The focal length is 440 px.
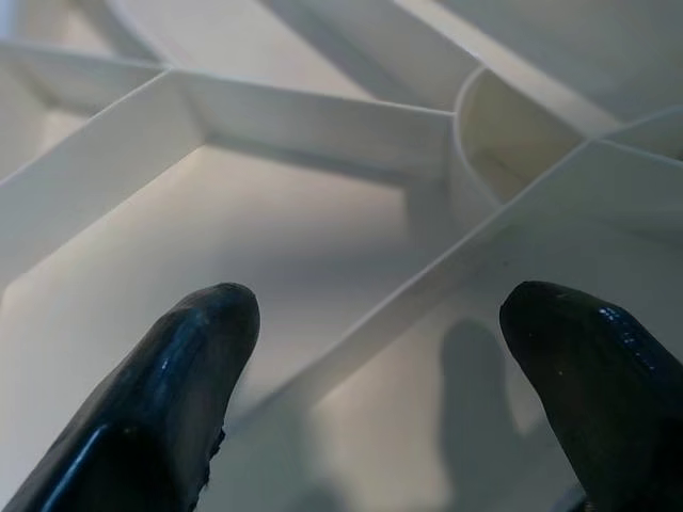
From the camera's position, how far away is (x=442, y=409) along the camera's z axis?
4.39 inches

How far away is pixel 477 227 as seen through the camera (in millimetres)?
114

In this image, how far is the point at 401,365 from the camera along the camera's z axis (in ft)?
0.38

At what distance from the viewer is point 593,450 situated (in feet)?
0.23

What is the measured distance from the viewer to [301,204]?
15.4 centimetres

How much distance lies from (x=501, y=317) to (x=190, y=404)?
6.9 centimetres

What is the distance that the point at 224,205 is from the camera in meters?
0.16

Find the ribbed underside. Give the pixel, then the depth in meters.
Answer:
(321, 213), 0.150 meters

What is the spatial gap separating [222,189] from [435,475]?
11.8 cm

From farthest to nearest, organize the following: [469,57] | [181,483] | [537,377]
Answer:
1. [469,57]
2. [537,377]
3. [181,483]

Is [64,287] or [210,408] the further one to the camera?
[64,287]

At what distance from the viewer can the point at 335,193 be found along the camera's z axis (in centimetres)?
15.3

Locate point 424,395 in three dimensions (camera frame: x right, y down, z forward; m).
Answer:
(0.021, 0.036, 0.113)

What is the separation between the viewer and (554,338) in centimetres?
8.2

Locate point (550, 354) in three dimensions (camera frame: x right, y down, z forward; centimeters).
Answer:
(4.0, 1.9, 8.3)

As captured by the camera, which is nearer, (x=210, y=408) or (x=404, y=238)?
(x=210, y=408)

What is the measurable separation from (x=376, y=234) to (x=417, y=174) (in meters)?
0.03

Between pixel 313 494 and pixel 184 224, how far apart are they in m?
0.10
